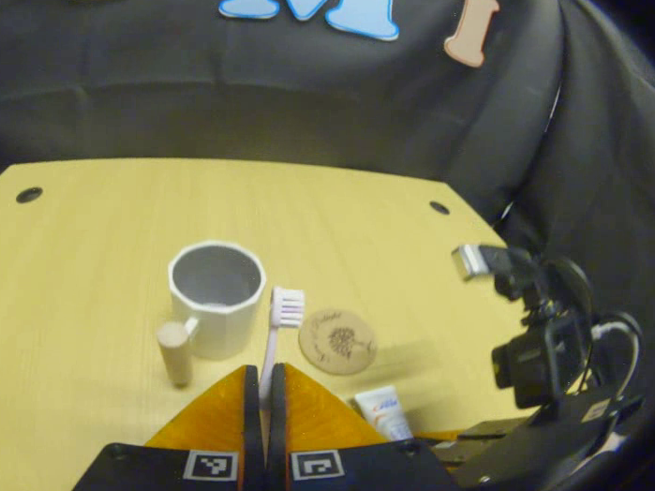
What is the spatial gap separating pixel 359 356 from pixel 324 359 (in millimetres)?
41

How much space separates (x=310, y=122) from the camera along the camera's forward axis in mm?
627

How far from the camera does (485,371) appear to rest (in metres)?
0.350

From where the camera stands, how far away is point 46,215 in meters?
0.319

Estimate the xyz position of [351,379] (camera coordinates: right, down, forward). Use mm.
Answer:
(33, 161, 294)

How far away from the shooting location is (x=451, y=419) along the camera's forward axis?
27.7 cm

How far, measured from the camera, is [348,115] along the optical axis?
2.098ft

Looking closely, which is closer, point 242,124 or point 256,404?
point 256,404

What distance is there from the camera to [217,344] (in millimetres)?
239

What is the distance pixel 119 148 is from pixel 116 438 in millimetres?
657

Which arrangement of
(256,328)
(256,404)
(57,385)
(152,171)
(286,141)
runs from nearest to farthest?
1. (256,404)
2. (57,385)
3. (256,328)
4. (152,171)
5. (286,141)

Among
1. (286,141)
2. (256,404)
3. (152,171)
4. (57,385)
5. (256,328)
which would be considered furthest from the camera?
(286,141)

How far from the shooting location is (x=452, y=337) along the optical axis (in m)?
0.384

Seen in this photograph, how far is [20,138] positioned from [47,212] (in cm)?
38.0

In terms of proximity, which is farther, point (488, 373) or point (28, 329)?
point (488, 373)

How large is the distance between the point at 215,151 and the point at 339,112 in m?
0.302

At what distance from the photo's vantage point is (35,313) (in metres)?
0.206

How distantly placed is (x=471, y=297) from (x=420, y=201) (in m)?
0.326

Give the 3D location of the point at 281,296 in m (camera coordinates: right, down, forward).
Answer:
(-0.023, 0.030, 0.152)

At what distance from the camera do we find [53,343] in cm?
19.5

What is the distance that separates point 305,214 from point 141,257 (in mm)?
286

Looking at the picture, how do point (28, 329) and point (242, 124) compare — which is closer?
point (28, 329)

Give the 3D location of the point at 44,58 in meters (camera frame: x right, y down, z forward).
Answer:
(-0.574, -0.489, 0.294)
